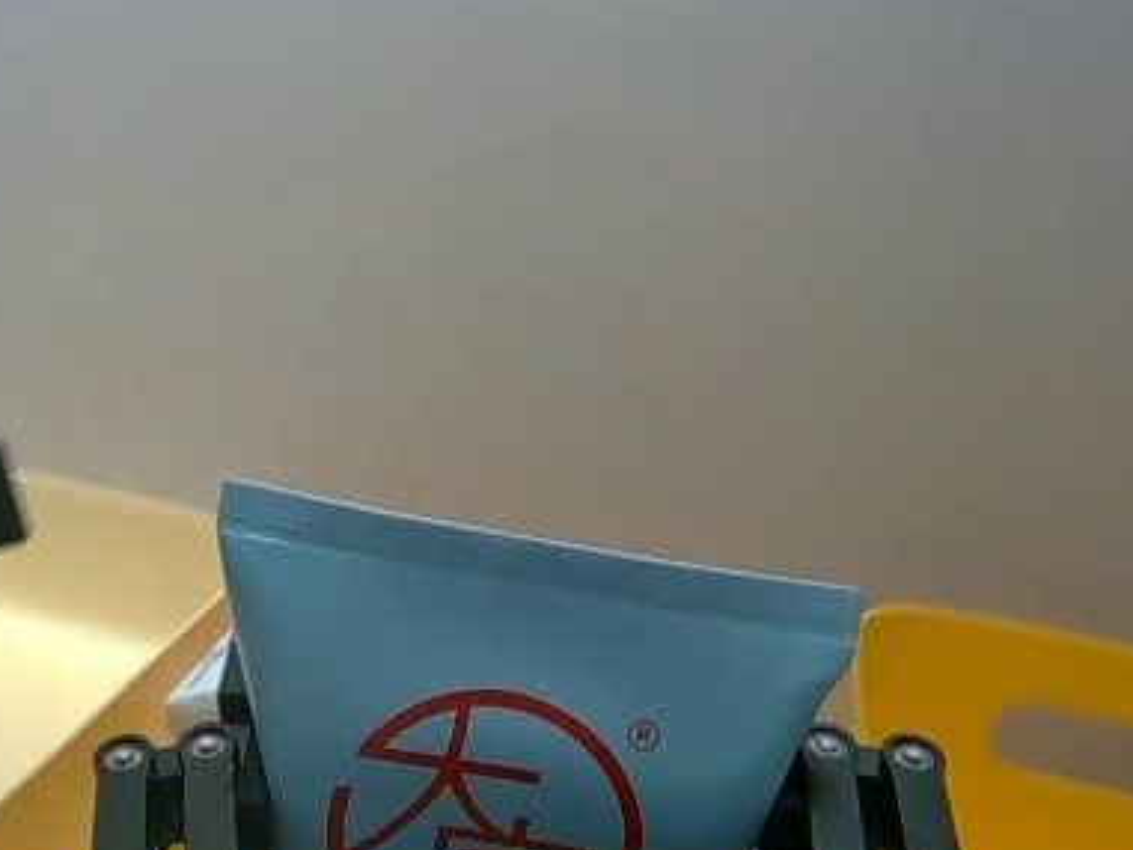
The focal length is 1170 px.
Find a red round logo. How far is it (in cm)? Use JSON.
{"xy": [468, 818], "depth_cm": 14.5}
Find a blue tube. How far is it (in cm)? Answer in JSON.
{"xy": [512, 714], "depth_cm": 14.3}
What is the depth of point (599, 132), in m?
0.464
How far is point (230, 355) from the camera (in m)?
0.537
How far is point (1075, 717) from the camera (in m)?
0.473
